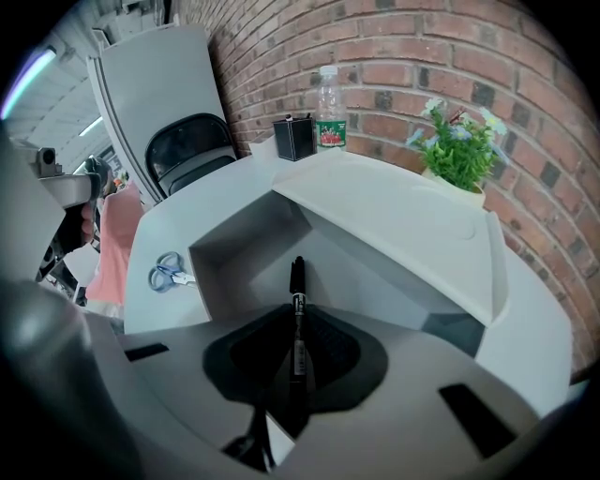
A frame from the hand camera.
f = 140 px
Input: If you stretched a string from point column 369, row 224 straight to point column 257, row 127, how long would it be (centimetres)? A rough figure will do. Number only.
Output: 71
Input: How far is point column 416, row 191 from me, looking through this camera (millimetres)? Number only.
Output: 124
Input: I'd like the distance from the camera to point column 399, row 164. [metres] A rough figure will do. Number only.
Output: 0.27
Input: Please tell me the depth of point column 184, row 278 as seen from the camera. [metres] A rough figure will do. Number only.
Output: 0.17
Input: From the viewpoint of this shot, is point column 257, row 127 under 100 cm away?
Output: yes
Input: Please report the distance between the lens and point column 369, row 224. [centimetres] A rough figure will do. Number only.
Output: 10
